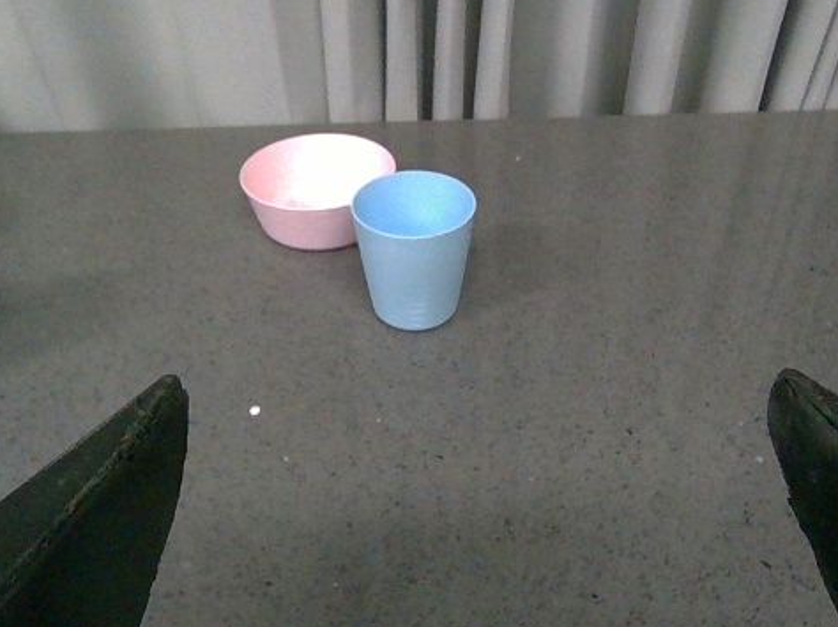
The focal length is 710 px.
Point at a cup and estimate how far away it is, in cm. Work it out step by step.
Pixel: (414, 216)
Edge pixels: (413, 172), (413, 329)
Size in the image = 329 - 172 = 157 px
Actual size ≈ 10.2 cm
Distance from the camera = focal length · actual size / size in the image = 710 · 10.2 / 157 = 46.1 cm
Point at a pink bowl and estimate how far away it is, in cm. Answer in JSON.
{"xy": [301, 182], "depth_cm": 58.3}
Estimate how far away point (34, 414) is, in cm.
39.4
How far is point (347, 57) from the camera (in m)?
0.666
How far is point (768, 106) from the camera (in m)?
0.723
